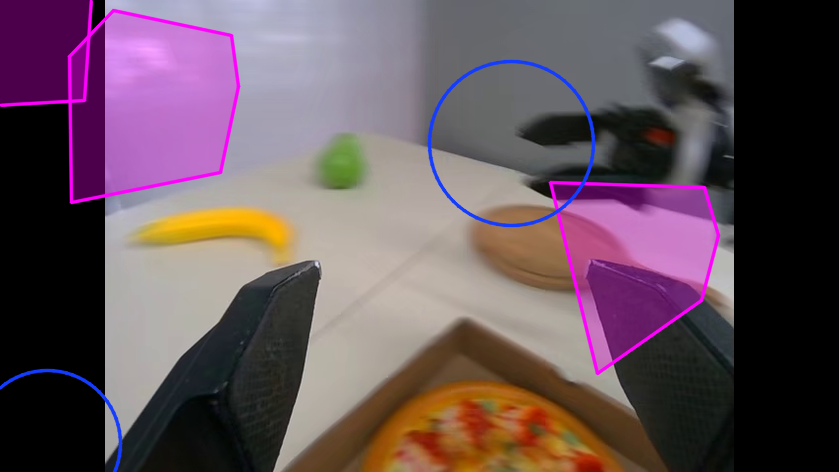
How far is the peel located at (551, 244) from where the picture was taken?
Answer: 50 cm from the camera.
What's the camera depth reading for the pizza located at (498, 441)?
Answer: Roughly 25 cm.
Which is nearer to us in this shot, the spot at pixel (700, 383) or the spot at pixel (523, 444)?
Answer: The spot at pixel (700, 383) is nearer.
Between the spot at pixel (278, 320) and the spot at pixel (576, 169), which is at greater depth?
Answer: The spot at pixel (576, 169) is further away.
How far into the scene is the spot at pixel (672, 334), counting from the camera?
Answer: Roughly 7 cm from the viewpoint.
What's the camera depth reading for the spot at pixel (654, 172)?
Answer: 26 cm, roughly.
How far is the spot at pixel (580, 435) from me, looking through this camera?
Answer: Looks like 25 cm.
